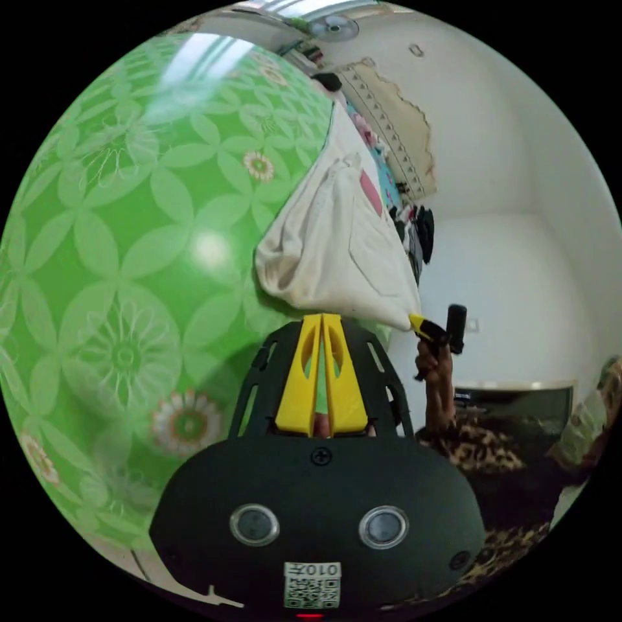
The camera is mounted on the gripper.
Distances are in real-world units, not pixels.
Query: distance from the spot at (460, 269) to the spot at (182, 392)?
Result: Somewhere around 2.51 metres.
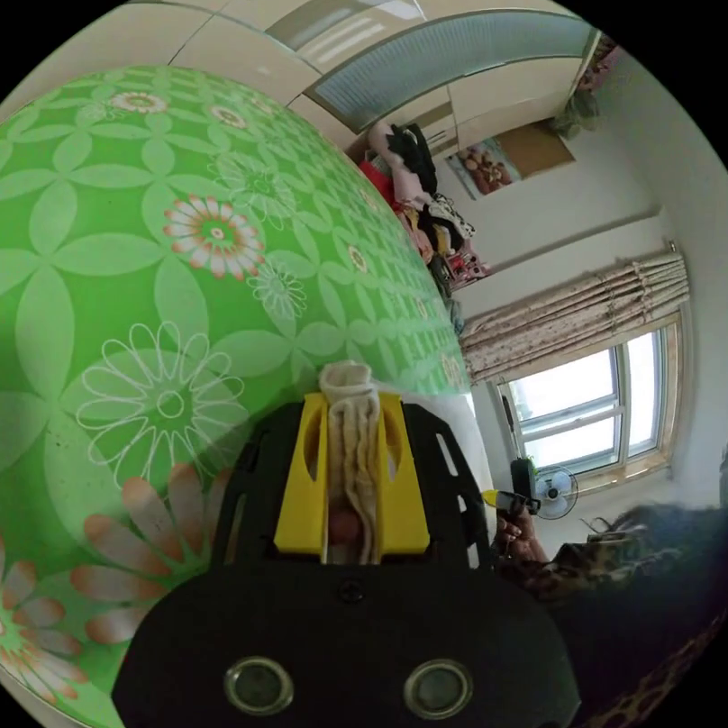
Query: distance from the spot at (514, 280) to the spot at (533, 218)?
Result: Somewhere around 0.54 metres.
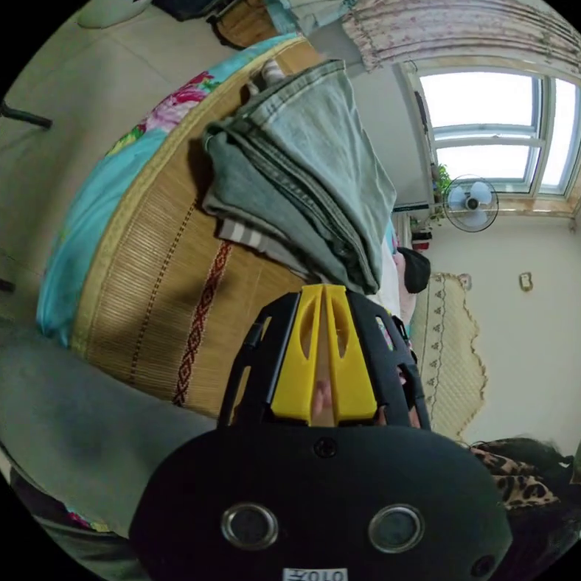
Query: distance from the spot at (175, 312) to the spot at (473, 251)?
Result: Somewhere around 2.49 metres.
